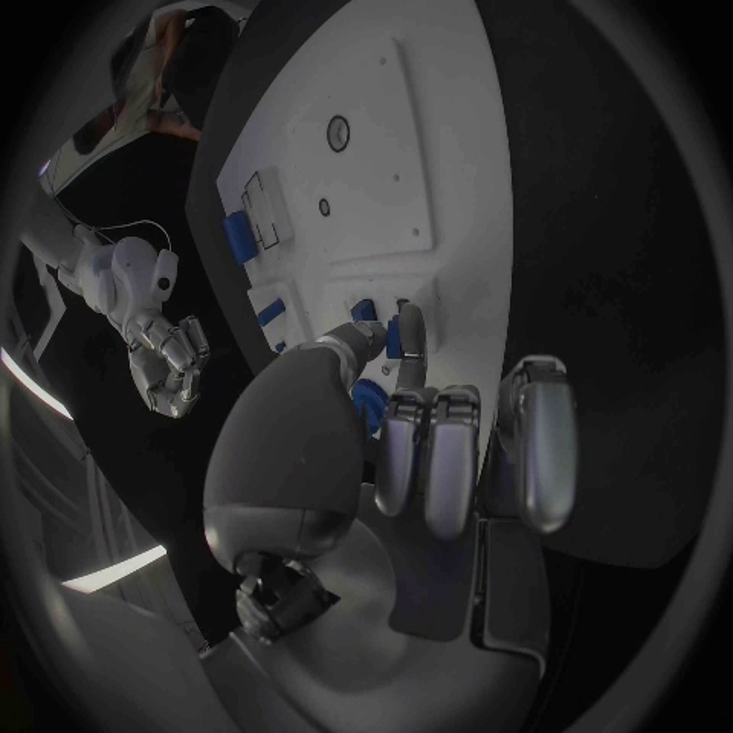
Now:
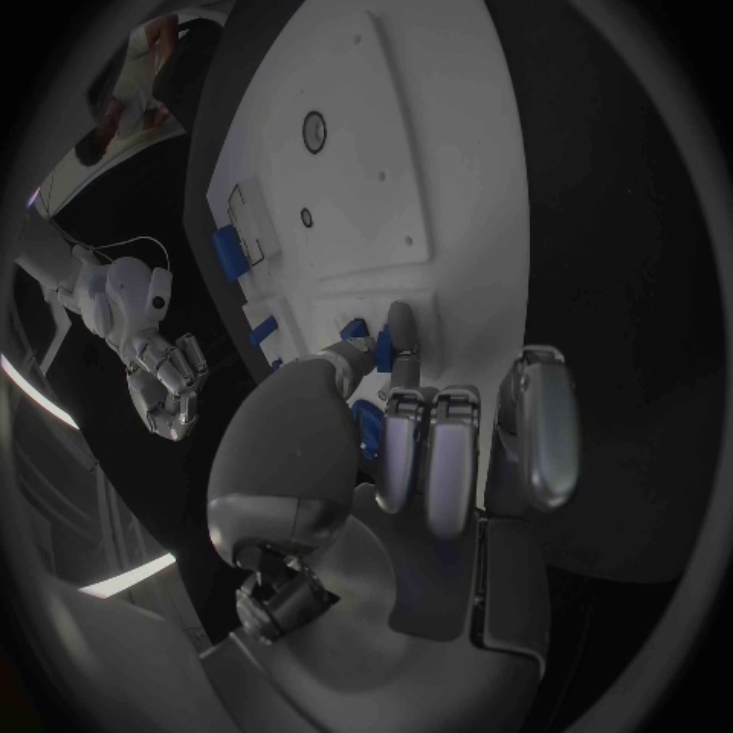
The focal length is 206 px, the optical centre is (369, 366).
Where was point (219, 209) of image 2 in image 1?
[229, 196]
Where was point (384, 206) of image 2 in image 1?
[396, 202]
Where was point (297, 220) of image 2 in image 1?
[314, 209]
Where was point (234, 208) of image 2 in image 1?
[250, 194]
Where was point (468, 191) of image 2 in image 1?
[465, 194]
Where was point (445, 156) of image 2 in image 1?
[448, 164]
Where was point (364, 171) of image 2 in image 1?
[380, 171]
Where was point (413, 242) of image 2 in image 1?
[419, 232]
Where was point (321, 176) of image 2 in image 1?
[341, 171]
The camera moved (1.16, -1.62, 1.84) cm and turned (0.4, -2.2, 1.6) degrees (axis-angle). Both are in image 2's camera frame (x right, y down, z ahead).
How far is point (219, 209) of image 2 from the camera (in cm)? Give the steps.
Match in image 1: (229, 196)
Lens distortion: too large to triangulate
Depth by eye: about 22.7 cm
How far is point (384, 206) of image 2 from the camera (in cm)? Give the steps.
Match in image 1: (396, 202)
Lens distortion: too large to triangulate
Depth by eye: about 9.9 cm
